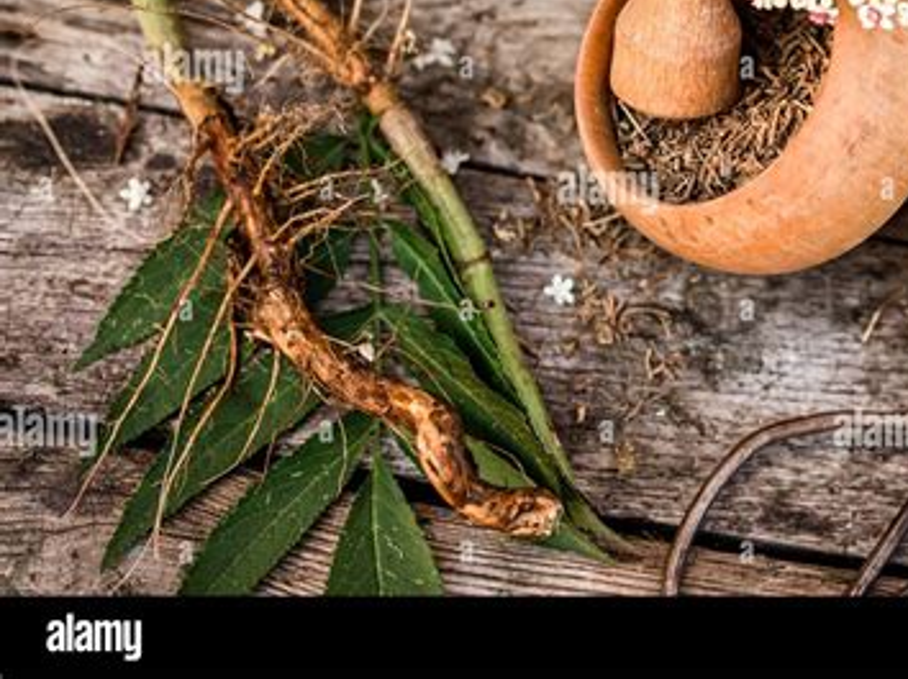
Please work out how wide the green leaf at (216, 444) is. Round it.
0.02 m.
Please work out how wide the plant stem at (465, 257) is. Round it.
0.01 m.
